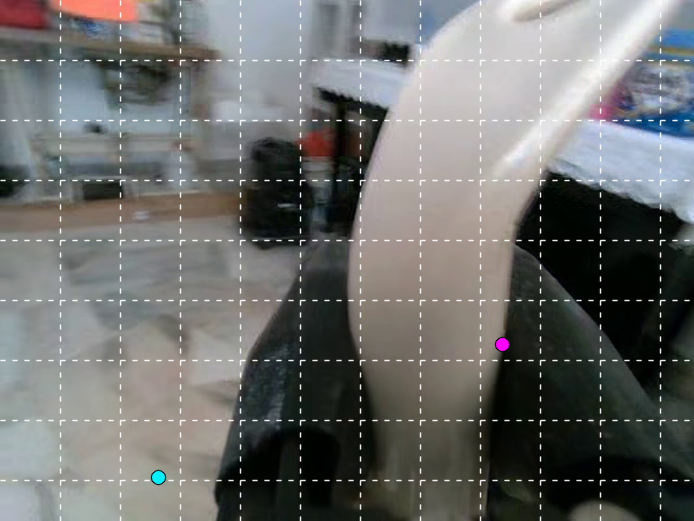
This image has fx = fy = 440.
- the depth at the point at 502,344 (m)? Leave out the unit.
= 0.065
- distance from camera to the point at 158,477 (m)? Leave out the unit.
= 0.869
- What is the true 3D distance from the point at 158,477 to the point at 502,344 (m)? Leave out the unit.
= 0.992
